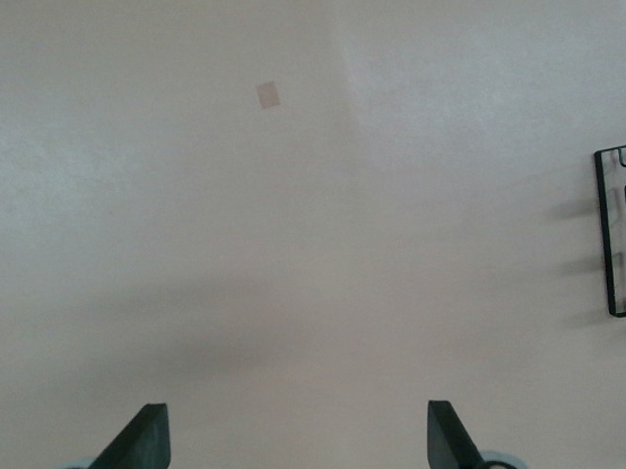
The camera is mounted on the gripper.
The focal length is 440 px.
Query: Where along the depth axis is the point at (414,118), counting from the camera? Tell me briefly.
Result: Roughly 21.7 inches.
Query: What's the distance between the point at (271,319) and the point at (616,23)? Answer in a sentence.
Result: It comes to 22.6 inches.
Query: Estimate how far the point at (257,278) lies from the point at (94,366) in the physical scene. Tell me briefly.
Result: Best guess: 10.0 inches.
Query: Give the 3D distance separating the point at (190,24) and the point at (414,118). Tell me briefly.
Result: Best guess: 11.7 inches.
Query: depth from camera for the point at (217,115)
Tell me briefly.
Result: 21.8 inches from the camera.
